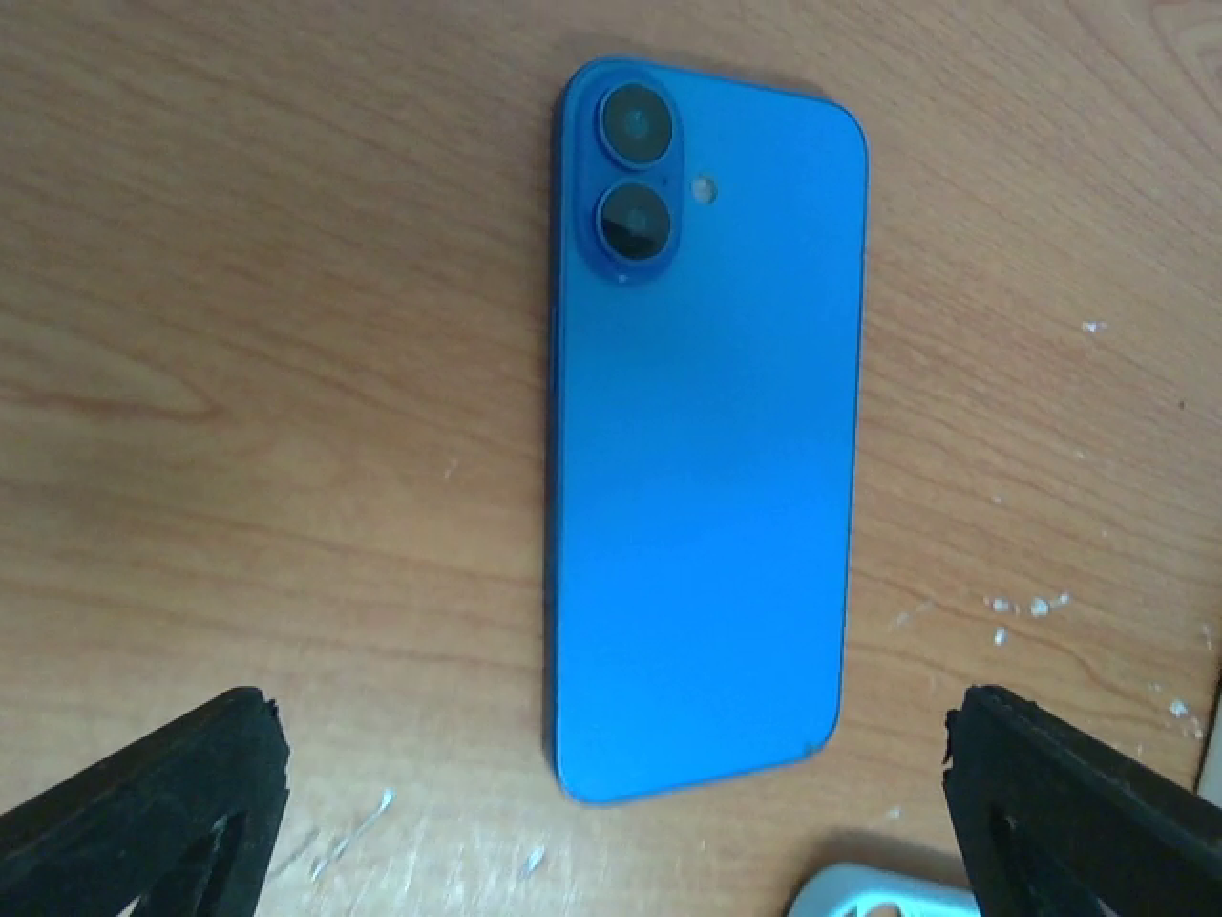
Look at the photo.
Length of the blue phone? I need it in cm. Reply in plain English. 14.6 cm or so.
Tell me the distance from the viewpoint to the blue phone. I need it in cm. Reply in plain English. The depth is 15.2 cm.
